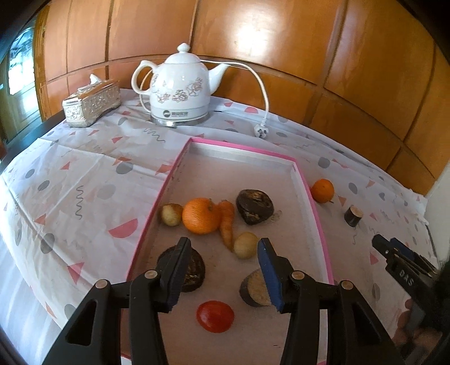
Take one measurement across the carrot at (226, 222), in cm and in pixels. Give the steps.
Physical size ~ 5.6 cm
Edge pixels: (225, 200), (229, 250)
Size in pixels = sqrt((229 - 225)**2 + (250 - 200)**2) = 50 px
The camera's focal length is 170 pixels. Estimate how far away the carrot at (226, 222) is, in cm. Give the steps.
Distance from the camera = focal length * physical size / size in pixels = 170 * 5.6 / 50 = 19.0 cm
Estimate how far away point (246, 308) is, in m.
0.14
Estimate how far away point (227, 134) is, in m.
0.33
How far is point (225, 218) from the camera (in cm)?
18.6
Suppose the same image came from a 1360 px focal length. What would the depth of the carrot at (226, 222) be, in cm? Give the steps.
Distance from the camera = focal length * physical size / size in pixels = 1360 * 5.6 / 50 = 152.3 cm
